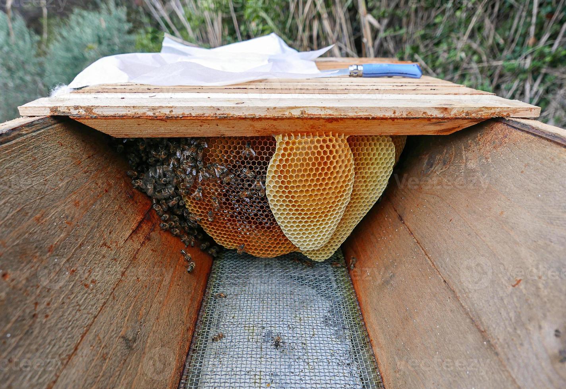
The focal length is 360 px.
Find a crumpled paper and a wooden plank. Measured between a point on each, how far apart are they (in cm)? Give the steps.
Crumpled paper: pixel (204, 65), depth ~ 46.2 cm
Wooden plank: pixel (277, 105), depth ~ 31.2 cm
Gap in the image plane ~ 13.0 cm
Depth gap = 46.2 - 31.2 = 15.0 cm
Distance = sqrt(gap in the image plane**2 + depth gap**2) = sqrt(13.0**2 + 15.0**2) = 19.8 cm
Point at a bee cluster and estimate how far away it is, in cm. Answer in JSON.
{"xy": [198, 186], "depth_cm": 42.0}
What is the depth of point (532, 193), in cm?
27.7
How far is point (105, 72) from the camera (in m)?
0.429
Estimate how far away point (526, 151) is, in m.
0.293
